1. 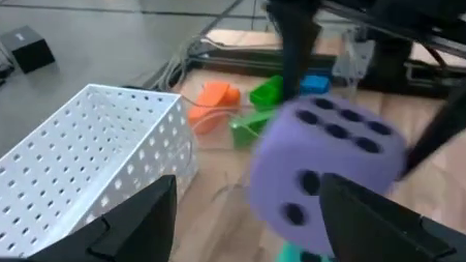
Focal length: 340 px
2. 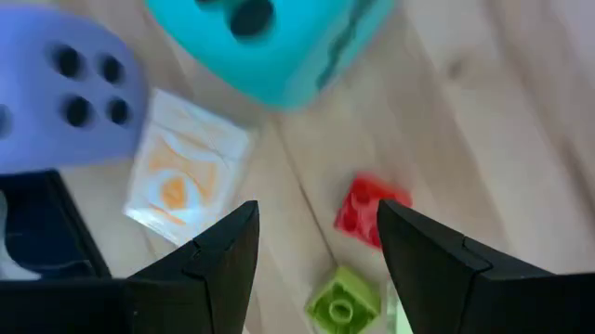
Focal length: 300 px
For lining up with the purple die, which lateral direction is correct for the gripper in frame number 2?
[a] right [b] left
b
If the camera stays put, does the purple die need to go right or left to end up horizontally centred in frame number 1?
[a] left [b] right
a
